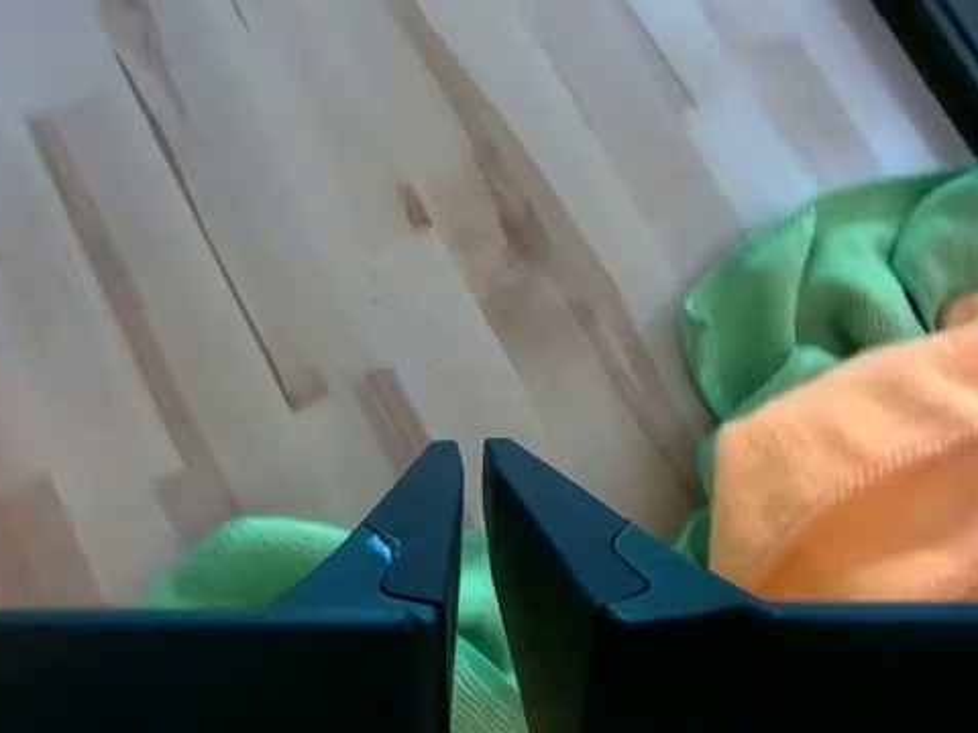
**Question:** how much do i slide the jaws over and up or down so they're lined up on the green towel at [286, 560]
Options: 2.3 in to the left and 3.6 in down | 2.3 in to the right and 3.6 in down | 2.3 in to the left and 3.6 in up | 2.3 in to the right and 3.6 in up
**Answer:** 2.3 in to the left and 3.6 in down

**Question:** How far must I push the gripper forward so the fingertips line up with the green towel at [286, 560]?
Options: 1.0 in | 7.5 in | 2.0 in | 3.9 in
**Answer:** 3.9 in

